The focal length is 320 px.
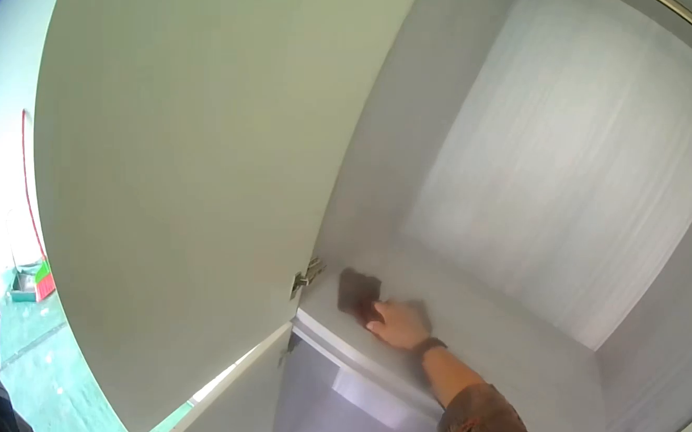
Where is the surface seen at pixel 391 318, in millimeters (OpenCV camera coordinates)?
(84, 200, 602)

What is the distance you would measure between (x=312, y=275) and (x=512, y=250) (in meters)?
0.621

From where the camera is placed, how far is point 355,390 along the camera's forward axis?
1.479m

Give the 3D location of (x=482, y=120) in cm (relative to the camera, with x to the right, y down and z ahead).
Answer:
(38.2, -28.6, 84.6)

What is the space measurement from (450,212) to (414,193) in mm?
130

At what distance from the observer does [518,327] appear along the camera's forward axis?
0.896 metres

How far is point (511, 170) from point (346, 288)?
565mm

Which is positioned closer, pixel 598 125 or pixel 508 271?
pixel 598 125

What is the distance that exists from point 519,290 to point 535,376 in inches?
13.53

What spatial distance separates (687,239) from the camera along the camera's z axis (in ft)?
1.785

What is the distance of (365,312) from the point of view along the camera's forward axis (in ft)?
2.160

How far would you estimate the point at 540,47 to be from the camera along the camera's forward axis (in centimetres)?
70.5

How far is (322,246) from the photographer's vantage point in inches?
41.80

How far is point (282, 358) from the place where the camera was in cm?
65.8

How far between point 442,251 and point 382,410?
3.318 feet

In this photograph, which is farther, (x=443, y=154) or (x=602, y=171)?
(x=443, y=154)

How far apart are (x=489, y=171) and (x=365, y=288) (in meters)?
0.493

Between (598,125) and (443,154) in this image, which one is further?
(443,154)

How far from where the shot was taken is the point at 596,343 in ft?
2.451

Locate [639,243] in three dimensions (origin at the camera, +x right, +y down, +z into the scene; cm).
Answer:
(83.7, 5.7, 64.2)

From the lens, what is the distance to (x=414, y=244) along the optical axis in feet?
3.298
